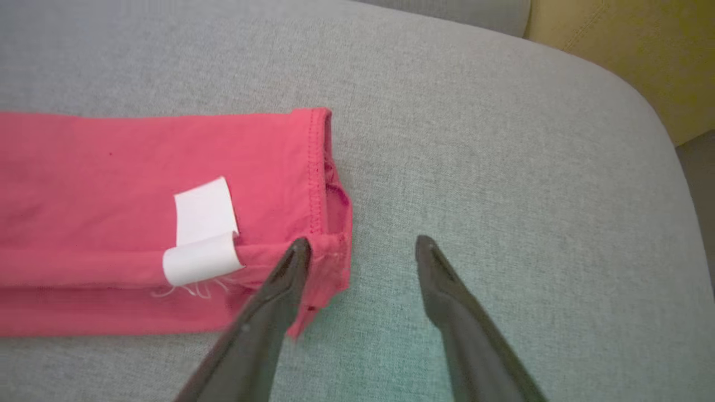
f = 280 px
(1) Relative to the camera, is the surface at (489, 184) farther off than the garment located at (111, 223)? Write 1 for yes and 0 for no.
Solution: 1
(2) Judge whether the surface at (87, 58) lies more than 20 inches away from the camera. Write 1 for yes and 0 for no.
Solution: 0
(3) Tell me the distance between the garment located at (111, 223) and the surface at (357, 338).
Solution: 5.2 inches or so.
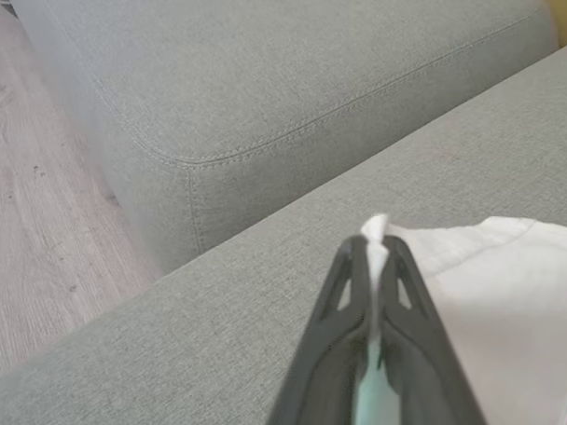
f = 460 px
(4) Relative to the camera, is the grey ottoman located at (240, 16) farther off than the surface at (330, 200)? Write 1 for yes and 0 for no.
Solution: 1
(5) Judge whether the surface at (89, 266) lies more than 70 inches away from the camera. Write 1 for yes and 0 for no.
Solution: 0
(6) Tell me the distance between the grey ottoman located at (240, 16) and the surface at (330, 200).
Solution: 12.1 inches or so.
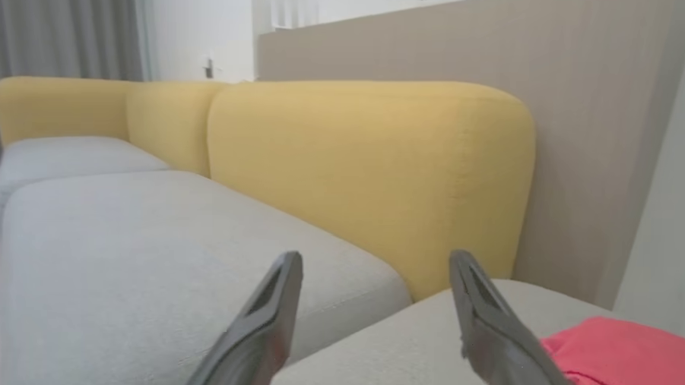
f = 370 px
(7) Relative to the camera, is the surface at (584, 192) farther off than the surface at (13, 13)? Write 1 for yes and 0 for no.
Solution: 0
(8) Judge whether the beige wall panel located at (571, 80) lies more than 70 inches away from the camera. Write 1 for yes and 0 for no.
Solution: 0
(9) Tell me the distance between the surface at (13, 13) and the beige wall panel located at (571, 80).
Solution: 133.2 inches or so.
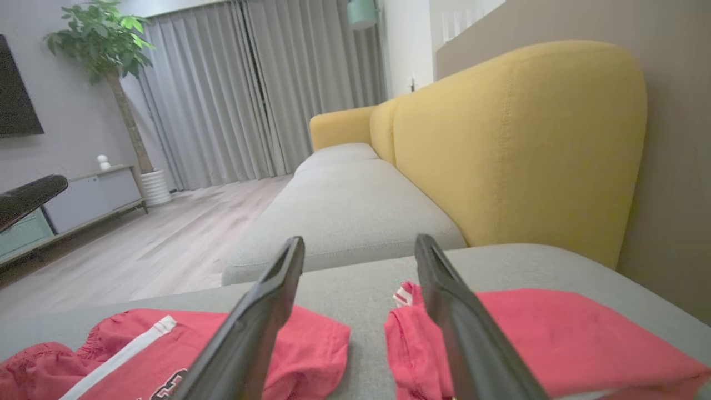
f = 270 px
(10) Relative to the camera, is the garment located at (139, 355) farther off than the surface at (208, 181)? Write 1 for yes and 0 for no.
Solution: 0
(11) Judge whether the surface at (154, 209) lies more than 260 inches away from the camera. Write 1 for yes and 0 for no.
Solution: 0
(12) Tell me the distance between the surface at (278, 80) and the garment located at (139, 355).
Solution: 143.2 inches or so.
